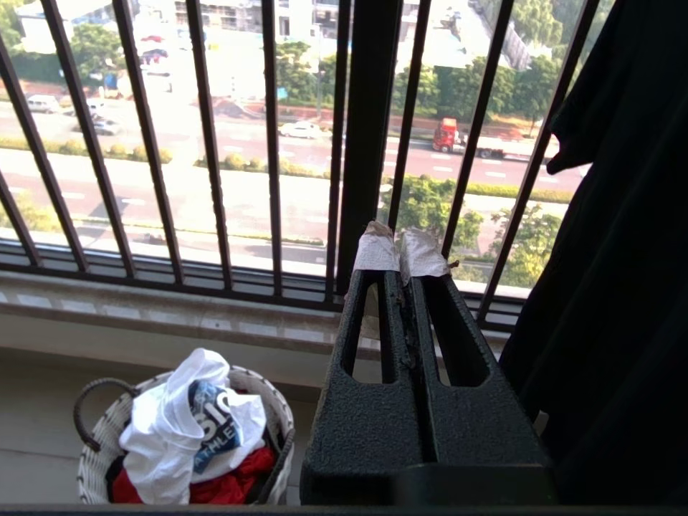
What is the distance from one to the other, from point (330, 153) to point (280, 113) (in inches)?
4.92

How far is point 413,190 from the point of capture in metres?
0.974

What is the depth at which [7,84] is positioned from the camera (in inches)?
35.75

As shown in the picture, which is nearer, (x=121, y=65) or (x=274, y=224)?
(x=121, y=65)

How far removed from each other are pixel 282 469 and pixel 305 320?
405 mm

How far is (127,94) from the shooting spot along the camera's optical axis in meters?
0.908

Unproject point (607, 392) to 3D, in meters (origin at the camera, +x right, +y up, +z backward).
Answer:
(0.276, -0.141, -0.481)

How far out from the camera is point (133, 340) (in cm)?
123.5

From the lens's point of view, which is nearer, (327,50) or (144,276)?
(327,50)

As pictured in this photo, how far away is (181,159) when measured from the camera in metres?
0.995

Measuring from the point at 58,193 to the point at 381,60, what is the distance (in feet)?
2.542

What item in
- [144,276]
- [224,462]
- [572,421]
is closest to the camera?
[572,421]

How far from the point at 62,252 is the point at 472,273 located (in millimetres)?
1042

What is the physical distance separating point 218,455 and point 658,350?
678 millimetres

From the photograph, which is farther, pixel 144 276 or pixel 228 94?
pixel 144 276

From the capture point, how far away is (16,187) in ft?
3.632

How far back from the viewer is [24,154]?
103.9cm

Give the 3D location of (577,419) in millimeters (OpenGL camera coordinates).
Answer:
(271, -187, -533)

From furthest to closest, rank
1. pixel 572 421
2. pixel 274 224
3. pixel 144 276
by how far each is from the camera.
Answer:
1. pixel 144 276
2. pixel 274 224
3. pixel 572 421

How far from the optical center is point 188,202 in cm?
107.2

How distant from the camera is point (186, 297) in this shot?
3.986ft

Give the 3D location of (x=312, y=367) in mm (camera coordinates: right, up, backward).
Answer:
(-79, -281, -1213)

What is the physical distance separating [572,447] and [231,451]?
543 mm
